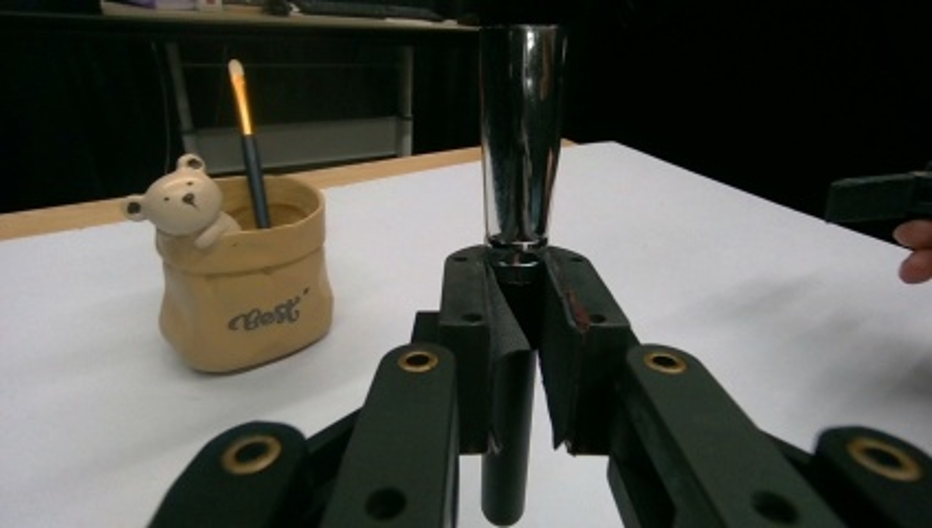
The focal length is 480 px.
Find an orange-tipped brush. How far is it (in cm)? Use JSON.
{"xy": [247, 122], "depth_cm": 25.2}
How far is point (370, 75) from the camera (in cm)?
171.8
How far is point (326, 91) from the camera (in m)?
1.66
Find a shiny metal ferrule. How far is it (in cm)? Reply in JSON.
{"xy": [522, 133], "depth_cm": 8.7}
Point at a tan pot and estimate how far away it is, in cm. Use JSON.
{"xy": [245, 282], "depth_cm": 21.3}
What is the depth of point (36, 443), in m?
0.19
